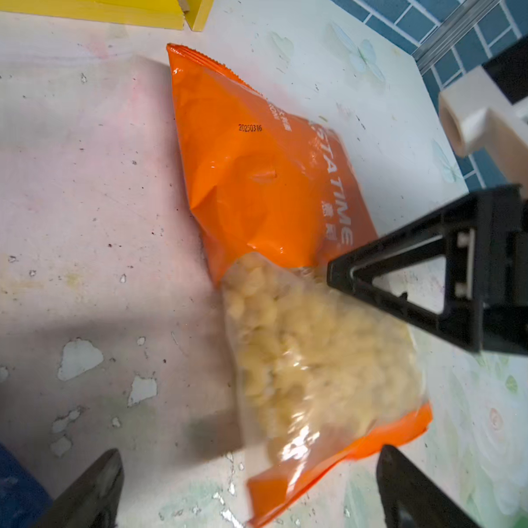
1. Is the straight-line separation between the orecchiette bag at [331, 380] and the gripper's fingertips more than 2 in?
yes
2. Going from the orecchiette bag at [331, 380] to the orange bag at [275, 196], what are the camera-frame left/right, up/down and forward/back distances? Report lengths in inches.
left: 1.0 in / up: 3.8 in / forward: 1.2 in
